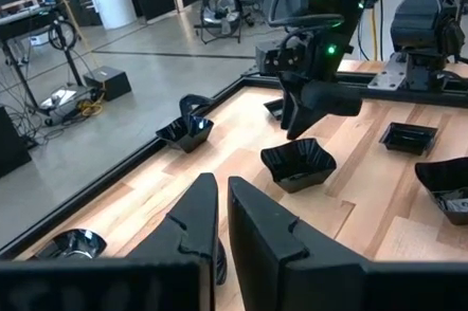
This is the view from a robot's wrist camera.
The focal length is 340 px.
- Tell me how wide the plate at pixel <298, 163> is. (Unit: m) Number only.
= 0.085
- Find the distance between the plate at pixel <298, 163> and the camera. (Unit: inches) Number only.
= 19.5
